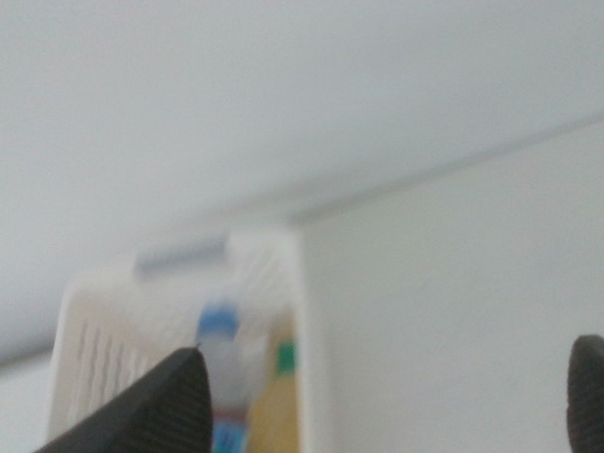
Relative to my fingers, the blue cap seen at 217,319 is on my left.
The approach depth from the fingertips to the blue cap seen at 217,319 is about 37.5 cm.
